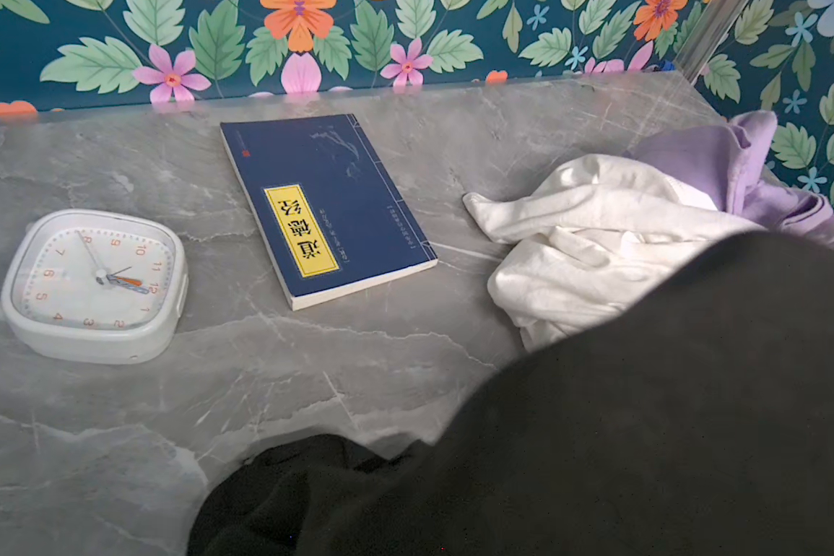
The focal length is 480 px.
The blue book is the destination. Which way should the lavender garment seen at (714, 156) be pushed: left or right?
left
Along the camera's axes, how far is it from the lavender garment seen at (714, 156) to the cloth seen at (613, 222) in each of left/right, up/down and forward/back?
left 2.8 inches / down 1.7 inches / forward 0.5 inches
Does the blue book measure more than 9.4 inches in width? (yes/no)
no
